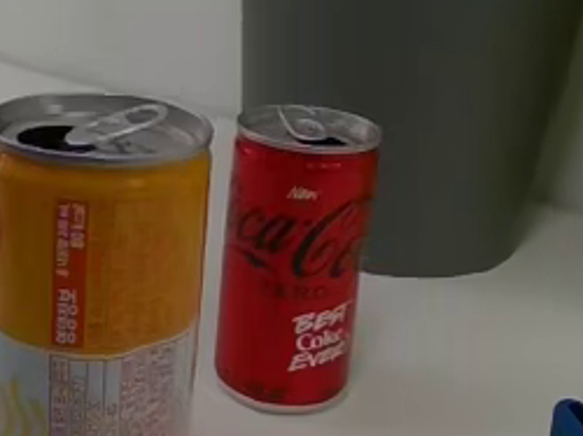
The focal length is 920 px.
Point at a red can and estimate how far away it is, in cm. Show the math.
Position in the image: (299, 204)
Edge pixels: (280, 408), (310, 108)
Size in pixels = √((310 - 280)² + (408 - 108)²) = 301 px
Physical size ≈ 11.0 cm
Distance = focal length × physical size / size in pixels = 920 × 11.0 / 301 = 33.6 cm
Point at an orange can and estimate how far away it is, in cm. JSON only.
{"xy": [94, 241], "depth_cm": 19.2}
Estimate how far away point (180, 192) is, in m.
0.20
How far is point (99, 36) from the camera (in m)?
0.77
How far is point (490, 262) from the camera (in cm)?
47.7
